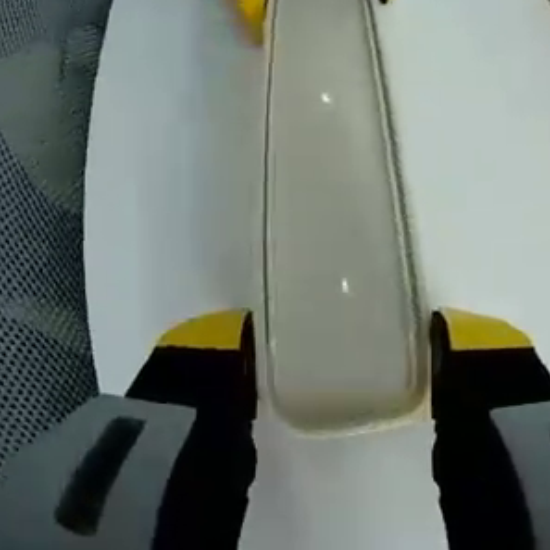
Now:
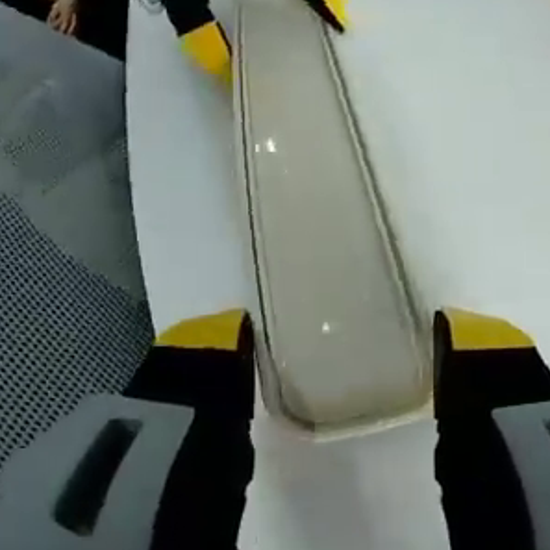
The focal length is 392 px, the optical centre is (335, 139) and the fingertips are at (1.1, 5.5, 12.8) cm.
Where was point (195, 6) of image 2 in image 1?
out of view
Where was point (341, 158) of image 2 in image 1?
[365, 125]
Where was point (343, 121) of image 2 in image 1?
[373, 89]
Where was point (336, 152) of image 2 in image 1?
[360, 118]
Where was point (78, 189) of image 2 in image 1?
[31, 71]
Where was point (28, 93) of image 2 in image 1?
out of view
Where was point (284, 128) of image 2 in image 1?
[311, 75]
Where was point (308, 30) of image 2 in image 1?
out of view
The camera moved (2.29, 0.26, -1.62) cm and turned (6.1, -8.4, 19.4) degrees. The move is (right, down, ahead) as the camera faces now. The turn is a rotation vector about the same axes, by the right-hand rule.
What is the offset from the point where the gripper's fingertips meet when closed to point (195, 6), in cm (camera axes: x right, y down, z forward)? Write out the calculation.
In image 1: out of view, so can't triangulate
Depth by eye ≈ 17.4 cm
Right of the camera ≈ -6.8 cm
Down from the camera ≈ -6.4 cm
Offset = (right, down, depth) - fingertips = (-6.8, -6.4, 17.4) - (1.1, 5.5, 12.8) = (-7.9, -11.9, 4.6) cm
Between the fingers? no
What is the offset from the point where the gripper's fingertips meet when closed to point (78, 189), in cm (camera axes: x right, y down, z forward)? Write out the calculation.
In image 1: (31, 71)
Lens distortion: too large to triangulate
Depth by eye ≈ 21.4 cm
Right of the camera ≈ -16.7 cm
Down from the camera ≈ 3.3 cm
Offset = (right, down, depth) - fingertips = (-16.7, 3.3, 21.4) - (1.1, 5.5, 12.8) = (-17.8, -2.2, 8.6) cm
Between the fingers? no
